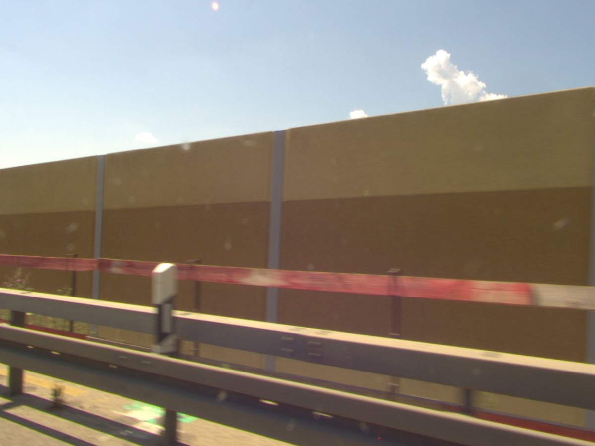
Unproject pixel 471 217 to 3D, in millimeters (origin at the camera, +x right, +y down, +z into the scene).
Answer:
(2495, -78, 7013)

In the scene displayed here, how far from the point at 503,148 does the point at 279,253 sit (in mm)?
4040

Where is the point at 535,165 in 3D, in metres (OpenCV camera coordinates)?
(3.22, -0.74, 6.62)

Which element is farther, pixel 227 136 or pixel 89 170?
pixel 89 170

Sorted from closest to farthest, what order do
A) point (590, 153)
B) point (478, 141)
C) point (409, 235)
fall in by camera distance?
point (590, 153) < point (478, 141) < point (409, 235)

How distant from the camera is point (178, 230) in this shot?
10.0 meters

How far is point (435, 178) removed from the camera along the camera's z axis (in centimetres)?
730

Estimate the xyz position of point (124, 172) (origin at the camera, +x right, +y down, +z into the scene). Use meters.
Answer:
(-3.93, -1.10, 11.00)

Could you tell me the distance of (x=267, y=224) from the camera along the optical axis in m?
8.89

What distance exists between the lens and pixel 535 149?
6.59 m

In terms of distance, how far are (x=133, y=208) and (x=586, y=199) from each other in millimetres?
8629

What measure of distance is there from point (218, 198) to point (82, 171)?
438 cm

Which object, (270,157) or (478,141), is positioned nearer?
(478,141)

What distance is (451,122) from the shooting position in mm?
7195

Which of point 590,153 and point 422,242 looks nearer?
point 590,153

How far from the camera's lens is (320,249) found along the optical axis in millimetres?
8293

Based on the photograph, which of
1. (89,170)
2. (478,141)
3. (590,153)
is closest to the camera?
(590,153)

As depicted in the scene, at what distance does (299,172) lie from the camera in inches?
338

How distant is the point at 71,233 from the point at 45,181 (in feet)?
5.68

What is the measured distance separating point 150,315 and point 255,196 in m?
3.61

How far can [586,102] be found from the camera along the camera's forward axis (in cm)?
631

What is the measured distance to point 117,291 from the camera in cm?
1099

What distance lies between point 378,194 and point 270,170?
2.19 meters
